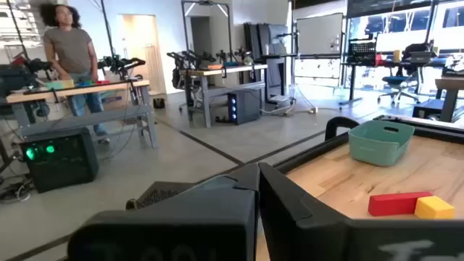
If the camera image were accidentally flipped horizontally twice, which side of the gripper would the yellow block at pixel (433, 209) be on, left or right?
right
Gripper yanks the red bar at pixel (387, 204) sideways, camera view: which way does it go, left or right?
left
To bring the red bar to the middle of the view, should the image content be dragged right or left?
left
